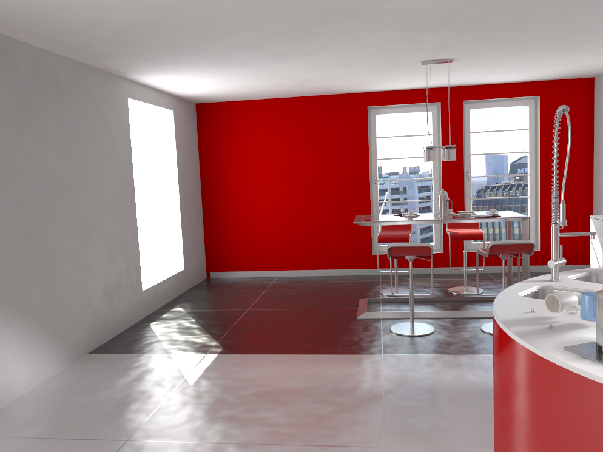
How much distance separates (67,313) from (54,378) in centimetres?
55

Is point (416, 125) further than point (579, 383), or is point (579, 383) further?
point (416, 125)

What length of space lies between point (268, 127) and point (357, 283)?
257cm

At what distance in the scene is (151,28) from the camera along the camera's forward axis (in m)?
3.86

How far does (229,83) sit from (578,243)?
16.8 feet

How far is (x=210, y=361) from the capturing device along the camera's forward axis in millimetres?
4451

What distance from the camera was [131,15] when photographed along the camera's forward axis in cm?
354

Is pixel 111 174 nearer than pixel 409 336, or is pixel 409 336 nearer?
pixel 409 336

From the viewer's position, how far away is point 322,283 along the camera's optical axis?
24.1 ft

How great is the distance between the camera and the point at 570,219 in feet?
24.1

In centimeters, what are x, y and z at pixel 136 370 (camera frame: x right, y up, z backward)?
(-133, -116, -434)

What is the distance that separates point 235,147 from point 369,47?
3.49 m

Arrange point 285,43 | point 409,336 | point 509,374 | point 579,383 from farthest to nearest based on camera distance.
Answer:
point 409,336, point 285,43, point 509,374, point 579,383

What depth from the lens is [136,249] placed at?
5.84 m

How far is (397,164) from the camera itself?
770 cm

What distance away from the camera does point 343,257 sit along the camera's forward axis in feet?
25.7

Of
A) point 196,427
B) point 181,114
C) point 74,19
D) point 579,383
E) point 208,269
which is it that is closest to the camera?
point 579,383

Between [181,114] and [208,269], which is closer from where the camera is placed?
[181,114]

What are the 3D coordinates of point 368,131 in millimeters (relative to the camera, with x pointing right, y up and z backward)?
(962, 1349, -7715)

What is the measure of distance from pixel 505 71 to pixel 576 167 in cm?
187

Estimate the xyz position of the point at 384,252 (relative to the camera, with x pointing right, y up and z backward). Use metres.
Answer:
(1.22, -0.38, -7.86)

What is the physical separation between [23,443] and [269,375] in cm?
167

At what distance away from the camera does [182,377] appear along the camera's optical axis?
413cm
